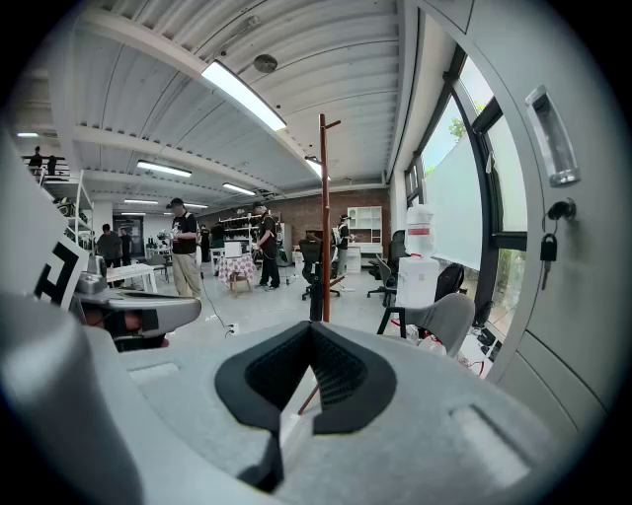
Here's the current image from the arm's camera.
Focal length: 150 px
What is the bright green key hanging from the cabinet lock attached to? The hanging key is dark, not bright green; it hangs from the key in the lock.
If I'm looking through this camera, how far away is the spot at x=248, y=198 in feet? about 17.3ft
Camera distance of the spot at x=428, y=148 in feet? about 5.6ft
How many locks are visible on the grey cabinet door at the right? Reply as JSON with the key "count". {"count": 1}
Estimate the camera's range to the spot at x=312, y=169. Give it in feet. about 10.3ft
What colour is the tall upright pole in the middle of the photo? The tall pole is reddish-brown.
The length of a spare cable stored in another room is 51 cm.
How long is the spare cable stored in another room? The spare cable is 51 cm long.
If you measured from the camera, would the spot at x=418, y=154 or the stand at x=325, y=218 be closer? the stand at x=325, y=218
